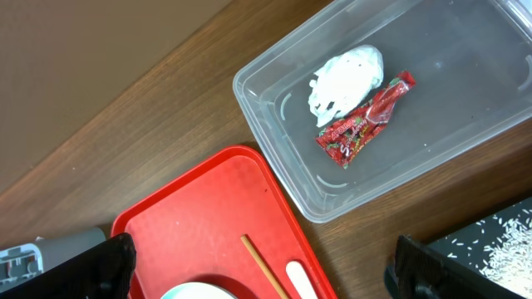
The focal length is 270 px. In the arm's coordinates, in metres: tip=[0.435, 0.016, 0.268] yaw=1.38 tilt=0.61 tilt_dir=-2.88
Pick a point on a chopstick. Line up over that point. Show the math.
Chopstick: at (244, 239)
Going straight down, the gripper lands at: (324, 198)
Gap right in the picture ~ -0.110 m
Gap up in the picture ~ -0.061 m
Picture right, in the arm's axes = (cos(yaw), sin(yaw)) = (cos(1.38), sin(1.38)) = (0.190, 0.982)
Picture up, in the arm's axes = (-sin(yaw), cos(yaw)) = (-0.982, 0.190)
Move = gap right * picture right + gap up * picture up = -0.110 * (0.190, 0.982) + (-0.061) * (-0.982, 0.190) = (0.039, -0.120) m
New position = tip + move = (0.435, 0.016) + (0.039, -0.120) = (0.474, -0.104) m
Distance to move = sqrt(0.039**2 + (-0.120)**2) = 0.126 m
Already lined up (within 0.02 m)? 0.126 >= 0.02, so no
